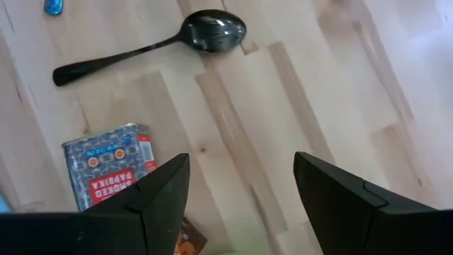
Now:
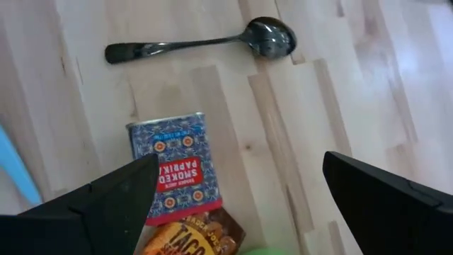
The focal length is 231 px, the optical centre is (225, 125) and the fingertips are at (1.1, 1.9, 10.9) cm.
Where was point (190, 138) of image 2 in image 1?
[122, 150]
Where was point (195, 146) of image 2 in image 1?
[127, 158]
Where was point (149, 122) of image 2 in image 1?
[81, 139]
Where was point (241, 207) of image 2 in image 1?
[201, 212]
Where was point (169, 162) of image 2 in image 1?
[104, 176]
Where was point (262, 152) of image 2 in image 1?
[219, 153]
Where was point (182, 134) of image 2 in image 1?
[114, 148]
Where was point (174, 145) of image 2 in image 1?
[107, 159]
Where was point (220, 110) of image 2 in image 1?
[169, 115]
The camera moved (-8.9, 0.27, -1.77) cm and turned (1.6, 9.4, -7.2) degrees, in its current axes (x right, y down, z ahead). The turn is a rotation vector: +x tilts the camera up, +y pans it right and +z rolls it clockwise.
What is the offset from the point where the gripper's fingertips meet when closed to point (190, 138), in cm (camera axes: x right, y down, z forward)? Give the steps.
Same point in image 1: (122, 150)
Lens distortion: small
Corrected for the turn = (122, 150) rotated by (-1.6, -9.4, 7.2) degrees = (69, 142)
Shift in x = 69 − 190 = -121 px
Pixels from centre = 69 − 225 = -156 px
Depth = (focal length × move right − pixels from centre × move ahead) / shift = (231 × (-8.9) − (-156) × (-1.77)) / (-121) = (-2055.9 − 276.12) / (-121) = -2332.02 / (-121) = 19.3 cm
Right of the camera = (x − centre x) × depth / focal length = (190 − 225) × 19.3 / 231 = -2.9 cm
Down from the camera = (y − centre y) × depth / focal length = (138 − 125) × 19.3 / 231 = 1.1 cm
Offset = (right, down, depth) − fingertips = (-2.9, 1.1, 19.3) − (1.1, 1.9, 10.9) = (-4.0, -0.8, 8.4) cm
Between the fingers? no
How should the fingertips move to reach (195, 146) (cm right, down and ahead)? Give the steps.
Same point in image 1: (127, 158)
Lens distortion: small
Corrected for the turn = (127, 158) rotated by (-1.6, -9.4, 7.2) degrees = (74, 152)
Shift in x = 74 − 195 = -121 px
Pixels from centre = 74 − 225 = -151 px
Depth = (focal length × move right − pixels from centre × move ahead) / shift = (231 × (-8.9) − (-151) × (-1.77)) / (-121) = (-2055.9 − 267.27) / (-121) = -2323.17 / (-121) = 19.2 cm
Right of the camera = (x − centre x) × depth / focal length = (195 − 225) × 19.2 / 231 = -2.5 cm
Down from the camera = (y − centre y) × depth / focal length = (146 − 125) × 19.2 / 231 = 1.7 cm
Offset = (right, down, depth) − fingertips = (-2.5, 1.7, 19.2) − (1.1, 1.9, 10.9) = (-3.6, -0.2, 8.3) cm
Between the fingers? no
